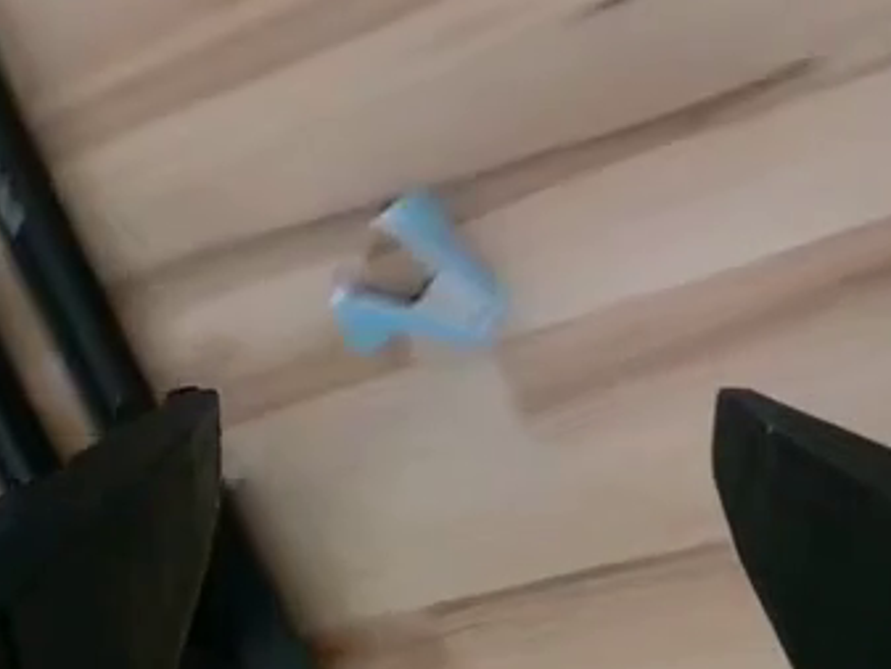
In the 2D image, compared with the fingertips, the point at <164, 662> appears lower.
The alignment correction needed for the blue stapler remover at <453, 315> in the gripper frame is 7 millimetres right and 51 millimetres down.
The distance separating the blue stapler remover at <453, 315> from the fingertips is 176 millimetres.
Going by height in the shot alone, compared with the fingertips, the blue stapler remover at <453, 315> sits higher.
